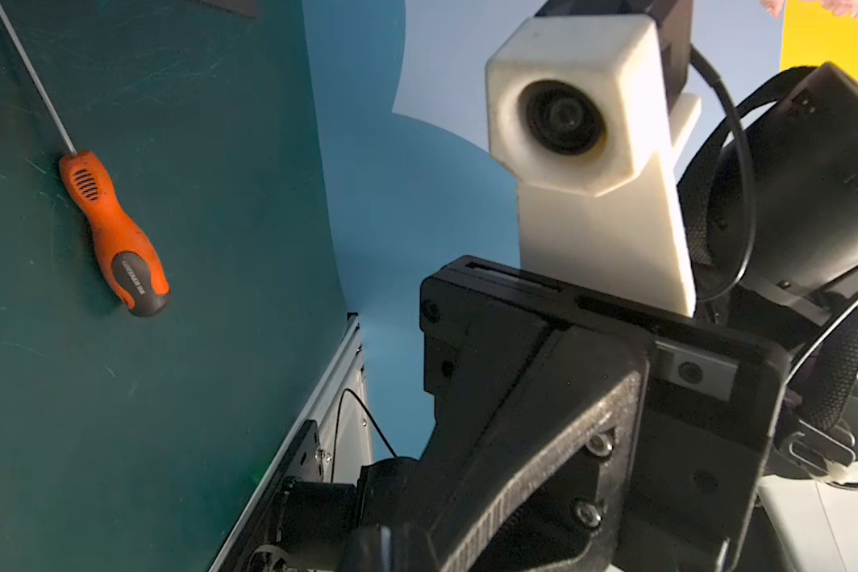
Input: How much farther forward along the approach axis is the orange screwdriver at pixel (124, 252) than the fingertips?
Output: 16.4 centimeters more.
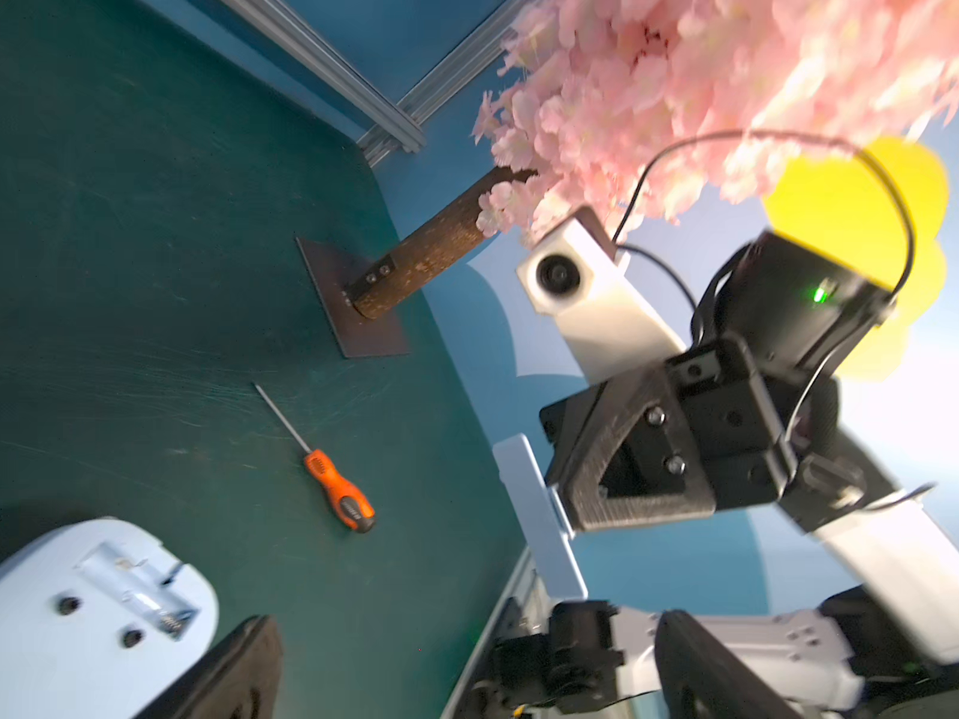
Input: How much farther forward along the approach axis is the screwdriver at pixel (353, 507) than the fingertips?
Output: 20.3 centimeters more.
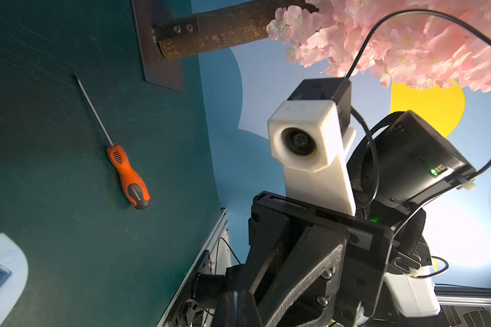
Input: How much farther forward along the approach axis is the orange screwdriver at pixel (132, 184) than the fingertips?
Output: 16.6 centimeters more.
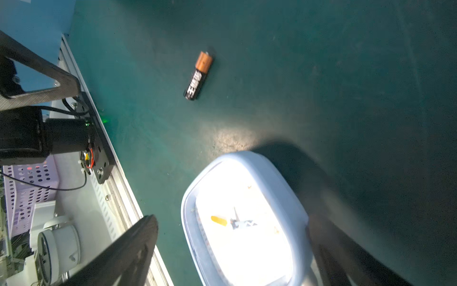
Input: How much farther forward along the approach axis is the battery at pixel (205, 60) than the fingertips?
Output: 11.7 centimeters more.
